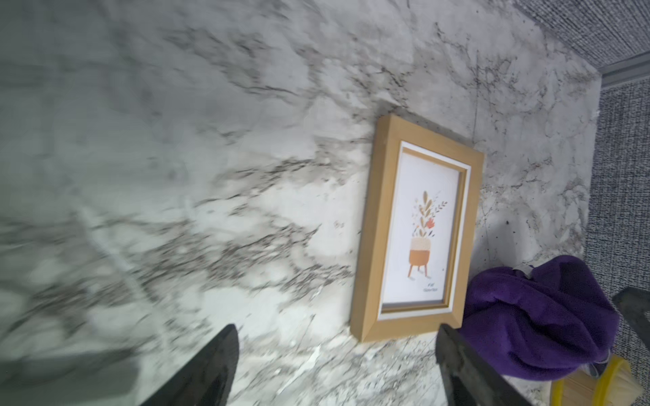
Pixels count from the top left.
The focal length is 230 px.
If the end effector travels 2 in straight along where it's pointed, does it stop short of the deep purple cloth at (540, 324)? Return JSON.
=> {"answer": true}
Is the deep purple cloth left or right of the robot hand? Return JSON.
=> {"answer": "right"}
